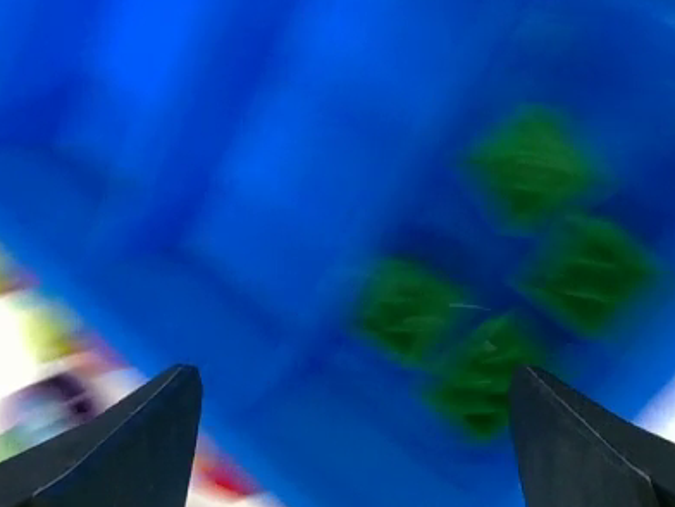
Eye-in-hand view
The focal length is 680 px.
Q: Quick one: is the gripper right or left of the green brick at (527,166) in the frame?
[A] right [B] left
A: B
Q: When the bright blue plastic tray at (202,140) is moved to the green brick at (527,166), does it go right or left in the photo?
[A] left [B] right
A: B
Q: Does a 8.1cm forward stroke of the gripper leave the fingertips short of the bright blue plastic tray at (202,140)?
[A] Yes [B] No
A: A
